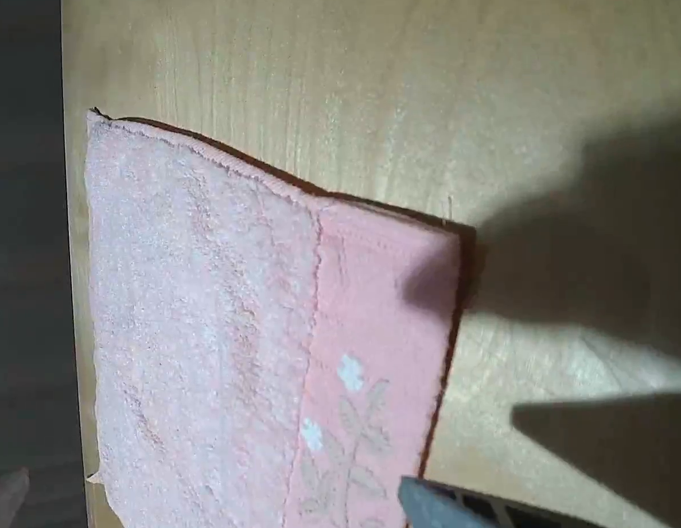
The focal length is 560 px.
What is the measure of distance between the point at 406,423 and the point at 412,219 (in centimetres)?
5.9

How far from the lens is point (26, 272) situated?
38.18 inches

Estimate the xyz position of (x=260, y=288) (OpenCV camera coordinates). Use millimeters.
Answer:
(-30, 9, 220)

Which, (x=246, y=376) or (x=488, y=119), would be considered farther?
(x=246, y=376)

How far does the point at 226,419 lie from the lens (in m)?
0.255

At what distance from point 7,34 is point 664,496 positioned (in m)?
1.016

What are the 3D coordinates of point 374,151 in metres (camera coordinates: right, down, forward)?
(0.011, -0.033, 0.169)

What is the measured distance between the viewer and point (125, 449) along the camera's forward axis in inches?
16.17

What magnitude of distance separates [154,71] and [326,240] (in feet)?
0.557

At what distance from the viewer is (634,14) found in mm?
110

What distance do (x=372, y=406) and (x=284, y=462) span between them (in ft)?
0.206

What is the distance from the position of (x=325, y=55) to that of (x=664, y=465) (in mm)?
144

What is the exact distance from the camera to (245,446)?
0.243 metres

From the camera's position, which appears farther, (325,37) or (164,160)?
(164,160)

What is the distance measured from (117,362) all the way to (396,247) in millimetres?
304

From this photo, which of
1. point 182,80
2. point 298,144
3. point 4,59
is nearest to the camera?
point 298,144

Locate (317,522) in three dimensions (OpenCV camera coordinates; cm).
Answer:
(-0.6, 9.8, 20.5)

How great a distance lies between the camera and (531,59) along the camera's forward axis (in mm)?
129

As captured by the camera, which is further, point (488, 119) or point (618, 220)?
point (488, 119)

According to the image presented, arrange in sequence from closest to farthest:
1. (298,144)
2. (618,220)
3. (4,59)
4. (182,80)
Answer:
(618,220) → (298,144) → (182,80) → (4,59)

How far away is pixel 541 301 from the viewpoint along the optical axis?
0.435ft

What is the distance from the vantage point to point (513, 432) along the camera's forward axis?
140mm

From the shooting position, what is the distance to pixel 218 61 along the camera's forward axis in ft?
0.772
